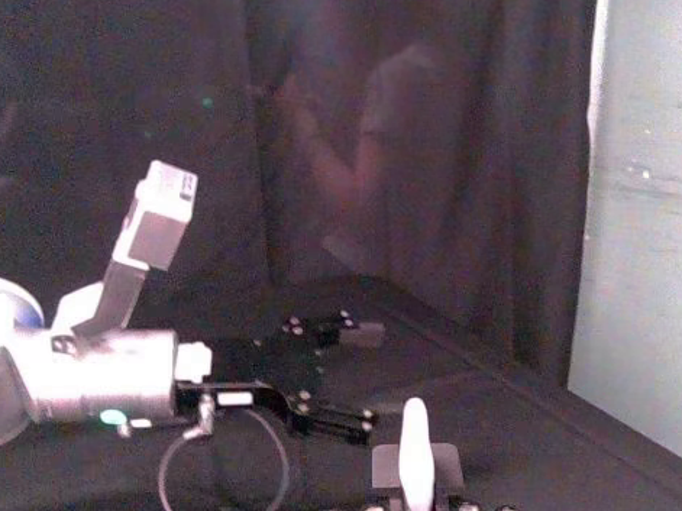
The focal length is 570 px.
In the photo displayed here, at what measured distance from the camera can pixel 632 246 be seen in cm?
82.0

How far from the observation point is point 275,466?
486mm

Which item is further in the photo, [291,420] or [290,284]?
[290,284]

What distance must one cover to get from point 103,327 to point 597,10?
2.595ft

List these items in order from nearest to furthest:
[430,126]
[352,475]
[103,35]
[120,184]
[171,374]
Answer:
[171,374], [352,475], [103,35], [120,184], [430,126]

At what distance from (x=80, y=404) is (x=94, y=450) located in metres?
0.178

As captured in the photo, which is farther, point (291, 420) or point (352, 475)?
point (352, 475)

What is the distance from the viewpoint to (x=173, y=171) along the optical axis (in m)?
0.308

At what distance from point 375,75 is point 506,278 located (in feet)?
1.269

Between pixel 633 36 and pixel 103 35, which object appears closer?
pixel 103 35

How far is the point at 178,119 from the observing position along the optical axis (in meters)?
0.754

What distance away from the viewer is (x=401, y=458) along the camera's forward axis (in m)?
0.144

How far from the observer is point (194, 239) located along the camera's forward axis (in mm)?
815

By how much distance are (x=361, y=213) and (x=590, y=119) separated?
1.232ft

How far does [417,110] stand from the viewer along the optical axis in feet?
2.760

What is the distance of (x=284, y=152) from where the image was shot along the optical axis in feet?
2.696

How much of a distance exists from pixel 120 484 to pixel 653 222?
0.734 meters

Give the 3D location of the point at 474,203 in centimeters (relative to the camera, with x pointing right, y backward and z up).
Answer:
(21.1, -89.0, 8.2)

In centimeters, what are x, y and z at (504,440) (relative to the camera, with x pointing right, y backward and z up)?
(14.7, -50.4, -16.6)

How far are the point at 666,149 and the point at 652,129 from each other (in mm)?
37

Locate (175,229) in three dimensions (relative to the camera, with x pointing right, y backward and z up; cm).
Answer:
(-8.3, -29.4, 1.3)

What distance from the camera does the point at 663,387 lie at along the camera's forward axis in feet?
2.644

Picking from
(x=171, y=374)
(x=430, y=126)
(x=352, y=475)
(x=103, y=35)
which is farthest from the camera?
(x=430, y=126)
